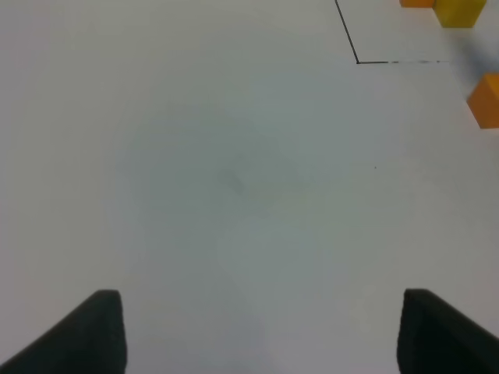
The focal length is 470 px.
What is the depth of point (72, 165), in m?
0.41
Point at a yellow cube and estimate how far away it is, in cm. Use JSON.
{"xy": [454, 13], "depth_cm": 54.6}
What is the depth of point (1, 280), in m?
0.34
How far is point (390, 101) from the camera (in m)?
0.48
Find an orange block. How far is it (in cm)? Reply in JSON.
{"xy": [484, 99], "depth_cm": 46.8}
